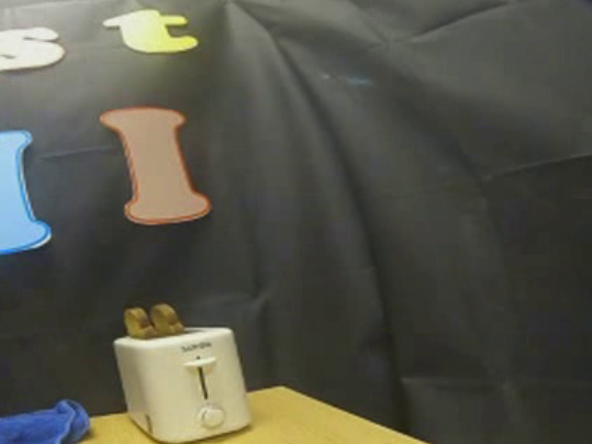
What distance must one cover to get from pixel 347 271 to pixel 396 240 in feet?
0.351

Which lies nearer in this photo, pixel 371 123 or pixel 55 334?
pixel 55 334

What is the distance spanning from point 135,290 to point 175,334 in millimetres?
191

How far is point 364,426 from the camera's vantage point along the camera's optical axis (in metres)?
0.474

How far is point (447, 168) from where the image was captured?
0.673 m

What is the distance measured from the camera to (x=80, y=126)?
74.7 centimetres

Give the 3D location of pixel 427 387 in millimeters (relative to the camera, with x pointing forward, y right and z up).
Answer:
(661, 221, -256)

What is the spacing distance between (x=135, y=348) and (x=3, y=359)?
0.284 metres

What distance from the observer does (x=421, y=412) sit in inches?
25.85

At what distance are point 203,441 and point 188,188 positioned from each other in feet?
1.578

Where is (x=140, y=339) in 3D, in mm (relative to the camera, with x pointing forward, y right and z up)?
(542, -196, -168)

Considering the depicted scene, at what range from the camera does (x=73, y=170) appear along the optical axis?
27.91 inches

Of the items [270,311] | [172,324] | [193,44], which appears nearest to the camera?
[172,324]

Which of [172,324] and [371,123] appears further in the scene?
[371,123]

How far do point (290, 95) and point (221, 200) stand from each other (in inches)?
10.39

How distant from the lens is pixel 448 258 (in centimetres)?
65.8

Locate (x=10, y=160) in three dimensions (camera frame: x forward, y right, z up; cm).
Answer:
(67.2, -45.3, 14.6)

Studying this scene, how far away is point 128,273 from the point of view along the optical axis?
2.310 feet

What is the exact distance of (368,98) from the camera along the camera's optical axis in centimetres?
75.7

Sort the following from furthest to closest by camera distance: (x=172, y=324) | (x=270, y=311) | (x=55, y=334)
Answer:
1. (x=270, y=311)
2. (x=55, y=334)
3. (x=172, y=324)

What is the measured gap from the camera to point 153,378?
18.31 inches

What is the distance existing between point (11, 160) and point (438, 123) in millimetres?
687

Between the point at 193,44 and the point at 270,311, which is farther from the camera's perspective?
the point at 193,44
